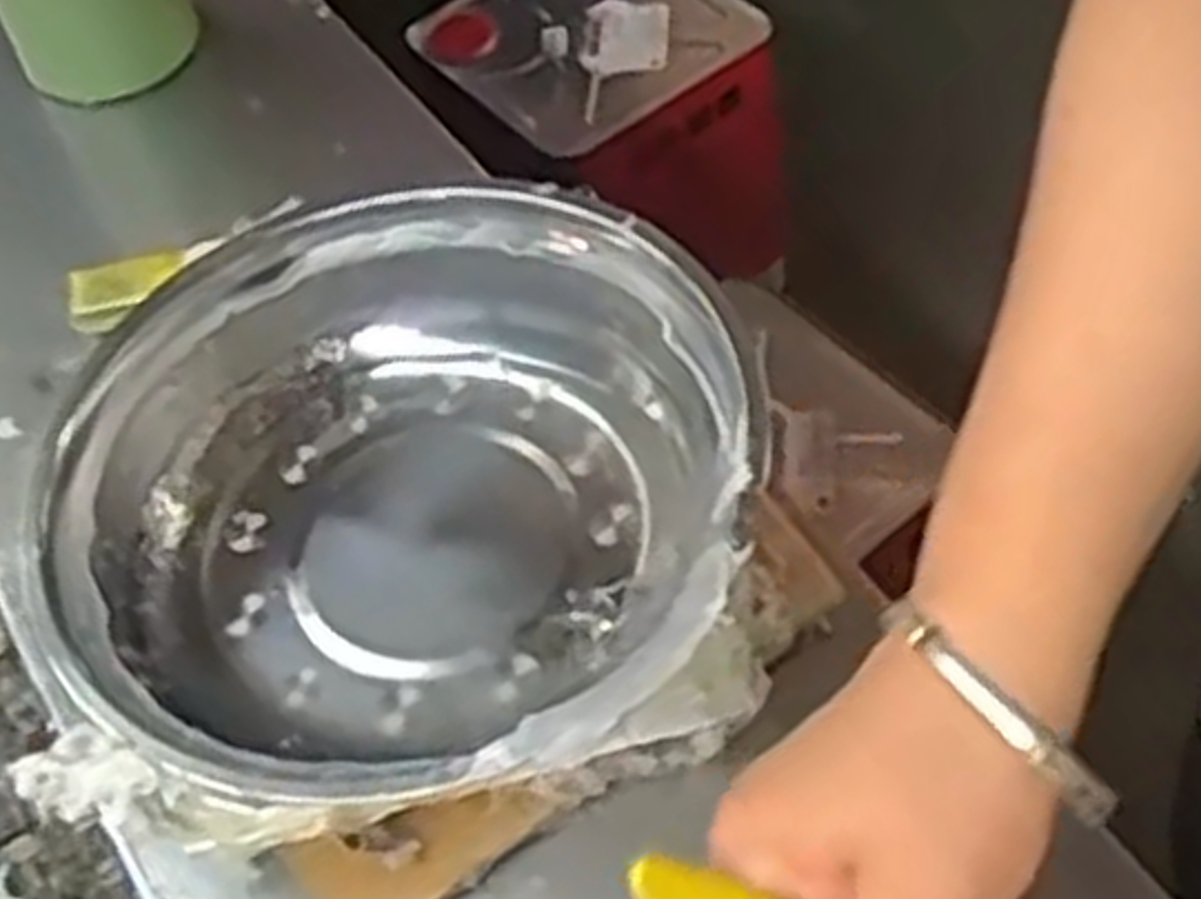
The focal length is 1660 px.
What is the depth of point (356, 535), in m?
0.477
